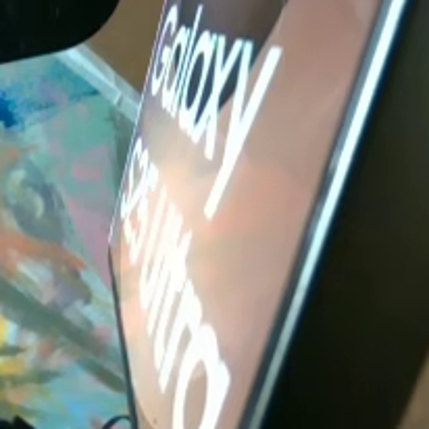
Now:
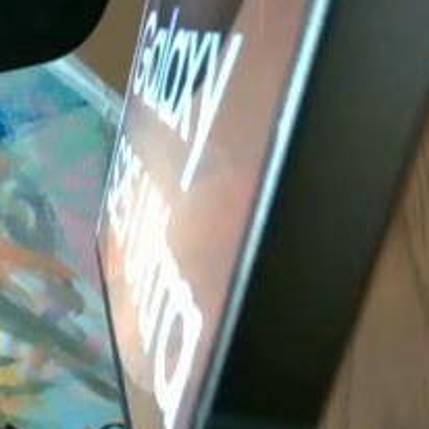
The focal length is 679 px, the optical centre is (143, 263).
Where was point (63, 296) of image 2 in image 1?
[70, 286]
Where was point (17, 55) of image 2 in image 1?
[29, 43]
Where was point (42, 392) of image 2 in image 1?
[49, 382]
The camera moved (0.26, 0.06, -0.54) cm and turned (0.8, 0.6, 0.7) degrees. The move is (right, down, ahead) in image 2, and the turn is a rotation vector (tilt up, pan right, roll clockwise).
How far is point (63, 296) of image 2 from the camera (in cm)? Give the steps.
In image 1: (70, 286)
Lens distortion: small
Corrected for the turn = (70, 286) rotated by (-0.8, -0.6, -0.7) degrees = (63, 296)
Shift in x = 63 - 63 = 0 px, too small to triangulate
Estimated depth ≈ 112.3 cm
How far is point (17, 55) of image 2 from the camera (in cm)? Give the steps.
In image 1: (29, 43)
Lens distortion: small
Corrected for the turn = (29, 43) rotated by (-0.8, -0.6, -0.7) degrees = (20, 54)
Shift in x = 20 - 17 = 3 px, too small to triangulate
Estimated depth ≈ 21.0 cm
